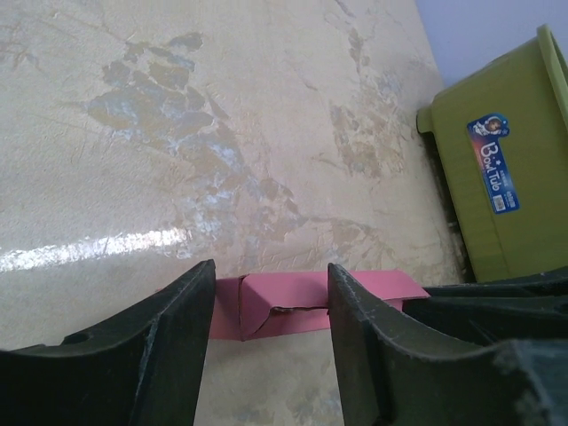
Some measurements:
| the spot at pixel (199, 295) or the spot at pixel (410, 96) nearer camera | The spot at pixel (199, 295) |
| the spot at pixel (190, 138)-the spot at pixel (420, 279) closer to camera | The spot at pixel (190, 138) |
| proximity winner the spot at pixel (527, 282) vs the spot at pixel (161, 307) | The spot at pixel (161, 307) |
| estimated depth of the spot at pixel (262, 237) | 25.4 cm |
